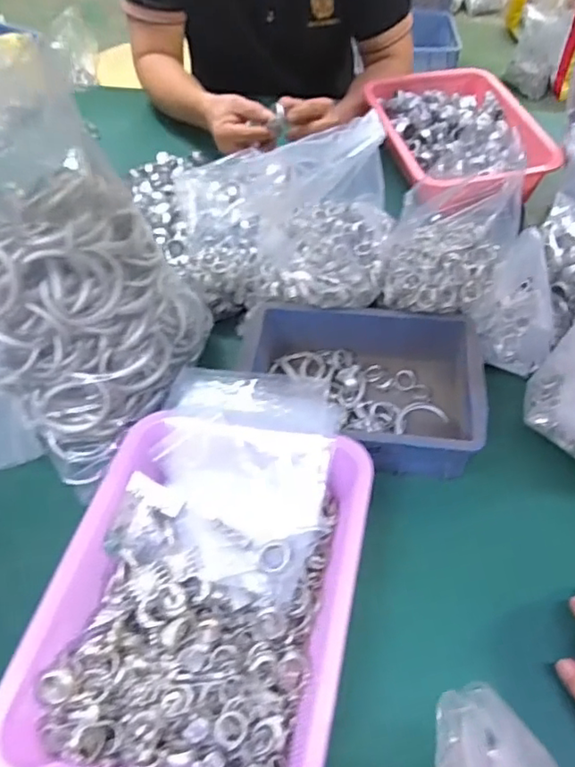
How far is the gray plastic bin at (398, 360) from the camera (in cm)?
61.9
